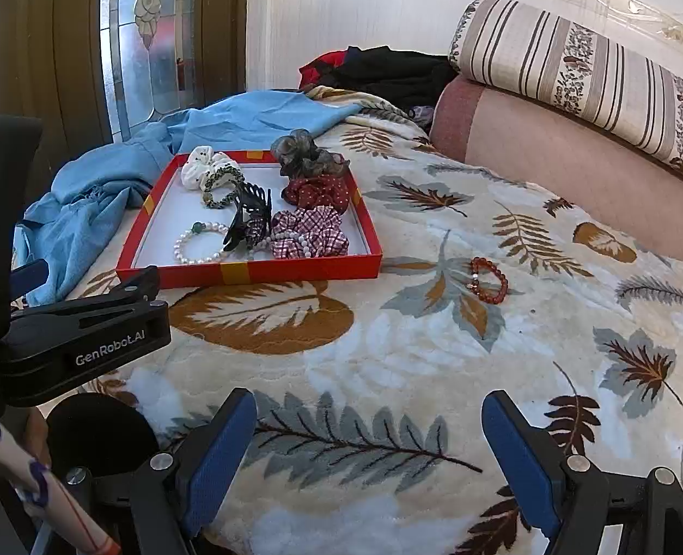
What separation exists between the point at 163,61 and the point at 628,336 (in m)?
1.385

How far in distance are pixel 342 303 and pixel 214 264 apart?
0.398 ft

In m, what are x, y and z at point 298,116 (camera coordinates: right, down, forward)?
(-0.100, -0.359, 0.684)

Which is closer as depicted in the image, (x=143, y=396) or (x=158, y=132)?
(x=143, y=396)

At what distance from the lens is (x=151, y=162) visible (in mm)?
436

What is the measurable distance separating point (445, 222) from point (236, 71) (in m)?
1.179

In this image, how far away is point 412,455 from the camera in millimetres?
195

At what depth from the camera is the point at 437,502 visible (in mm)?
169

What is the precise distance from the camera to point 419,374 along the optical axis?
0.806 feet

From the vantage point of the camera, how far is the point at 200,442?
0.080 meters

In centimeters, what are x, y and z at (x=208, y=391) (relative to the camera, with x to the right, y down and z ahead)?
(-10.0, 8.3, 22.5)

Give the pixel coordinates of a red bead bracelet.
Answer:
(490, 279)

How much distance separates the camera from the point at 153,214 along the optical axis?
0.374m

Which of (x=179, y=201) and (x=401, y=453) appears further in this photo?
(x=179, y=201)

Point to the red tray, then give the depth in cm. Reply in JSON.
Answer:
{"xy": [267, 272], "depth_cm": 30.4}

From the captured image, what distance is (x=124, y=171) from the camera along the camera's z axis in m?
0.384

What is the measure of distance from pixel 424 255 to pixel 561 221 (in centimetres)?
30.3

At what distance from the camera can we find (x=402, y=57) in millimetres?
780

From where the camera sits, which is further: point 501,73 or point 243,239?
point 501,73
